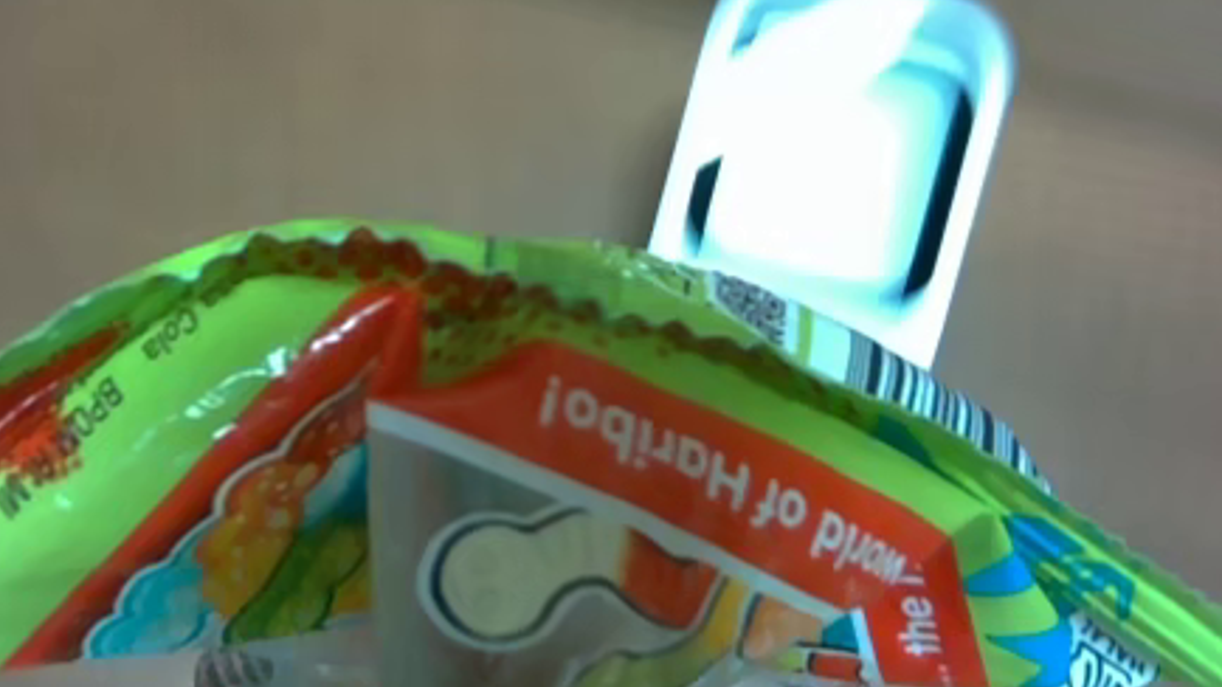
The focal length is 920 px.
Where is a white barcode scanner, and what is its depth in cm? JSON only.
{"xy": [851, 77], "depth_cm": 26.4}
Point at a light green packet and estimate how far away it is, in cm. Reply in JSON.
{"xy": [108, 502], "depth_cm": 7.8}
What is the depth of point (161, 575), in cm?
8.2
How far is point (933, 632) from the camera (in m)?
0.084
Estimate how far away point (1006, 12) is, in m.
0.356
